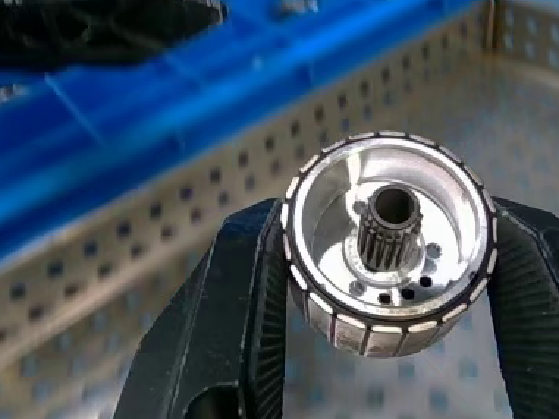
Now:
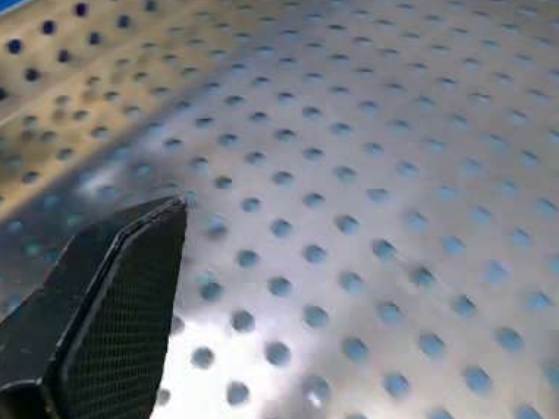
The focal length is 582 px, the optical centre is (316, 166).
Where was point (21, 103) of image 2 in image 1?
[184, 239]
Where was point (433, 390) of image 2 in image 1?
out of view
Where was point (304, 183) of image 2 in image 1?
hidden
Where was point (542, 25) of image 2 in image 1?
out of view
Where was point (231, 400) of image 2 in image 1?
out of view
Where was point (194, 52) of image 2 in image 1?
hidden
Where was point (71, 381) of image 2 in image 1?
on the gripper
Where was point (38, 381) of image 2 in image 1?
on the gripper
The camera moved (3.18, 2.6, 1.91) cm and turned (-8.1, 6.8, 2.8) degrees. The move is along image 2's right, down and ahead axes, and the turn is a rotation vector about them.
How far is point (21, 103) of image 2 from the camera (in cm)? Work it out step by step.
Match in image 1: (184, 239)
Lens distortion: small
Corrected for the turn = (184, 239) rotated by (8.1, -6.8, -2.8) degrees = (112, 166)
Shift in x = 112 - 21 = 91 px
Pixels from centre = 112 - 316 = -204 px
Depth = (focal length · move right - pixels from centre · move ahead) / shift = (582 · 3.18 - (-204) · 1.91) / 91 = (1850.76 - (-389.64)) / 91 = 2240.4 / 91 = 24.6 cm
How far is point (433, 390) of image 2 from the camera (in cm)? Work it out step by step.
Match in image 1: out of view, so can't triangulate
Depth by eye ≈ 15.5 cm
